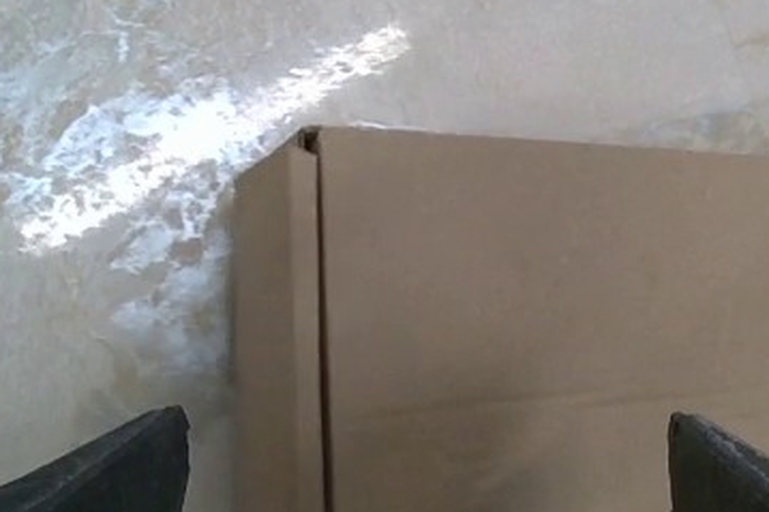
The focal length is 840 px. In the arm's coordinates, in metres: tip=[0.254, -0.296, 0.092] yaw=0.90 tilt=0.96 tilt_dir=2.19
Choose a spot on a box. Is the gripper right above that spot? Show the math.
Box: pixel (478, 322)
Where the gripper would land: (387, 419)
Offset right in the picture ≈ 0.020 m
Offset up in the picture ≈ 0.020 m
Picture right, in the arm's axes = (cos(yaw), sin(yaw)) = (cos(0.90), sin(0.90)) = (0.622, 0.783)
Picture up, in the arm's axes = (-sin(yaw), cos(yaw)) = (-0.783, 0.622)
Move = offset right × picture right + offset up × picture up = 0.020 × (0.622, 0.783) + 0.020 × (-0.783, 0.622) = (-0.003, 0.028) m
New position = tip + move = (0.254, -0.296) + (-0.003, 0.028) = (0.251, -0.268) m
Length of the move = √((-0.003)² + 0.028²) = 0.028 m
Lined up (within 0.02 m)? 0.028 ≥ 0.02, so no
